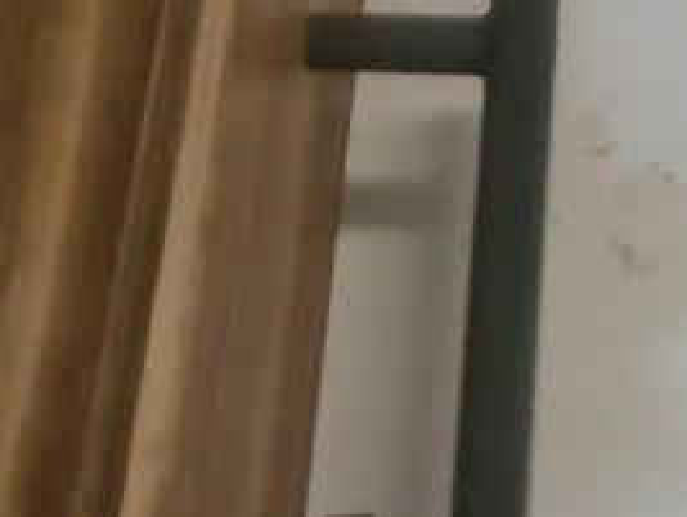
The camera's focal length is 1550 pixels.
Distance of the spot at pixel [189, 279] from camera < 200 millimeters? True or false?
false
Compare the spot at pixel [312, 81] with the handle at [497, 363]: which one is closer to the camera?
That would be the handle at [497, 363].
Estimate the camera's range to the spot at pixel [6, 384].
248 millimeters.
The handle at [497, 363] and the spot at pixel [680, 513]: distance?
Around 79 millimeters.
